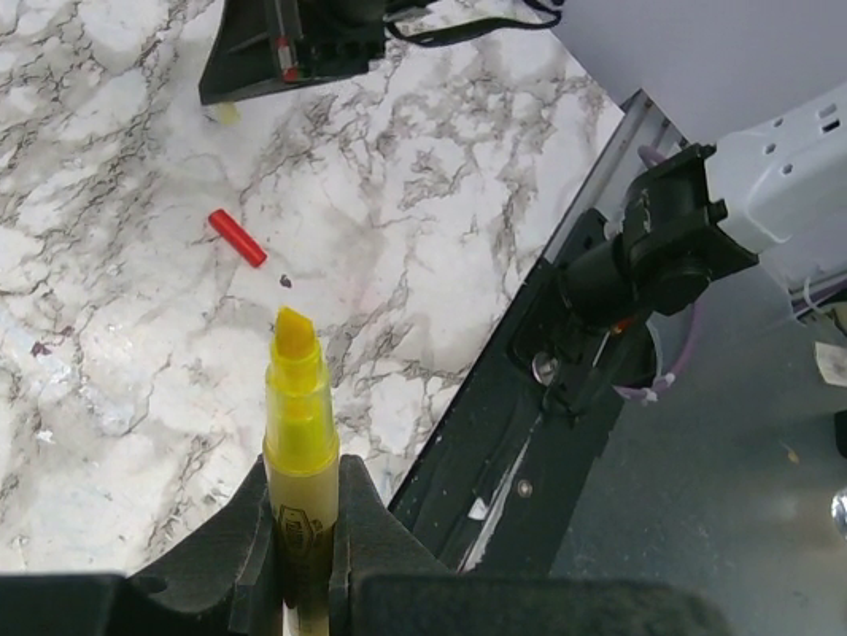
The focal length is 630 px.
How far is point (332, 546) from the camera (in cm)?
8.9
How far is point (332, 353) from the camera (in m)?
0.403
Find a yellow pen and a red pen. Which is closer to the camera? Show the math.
Yellow pen: at (301, 441), depth: about 8.5 cm
Red pen: at (223, 223), depth: about 38.4 cm
Compare the depths: 8.5 < 38.4
Answer: yellow pen
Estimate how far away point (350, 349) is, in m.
0.410
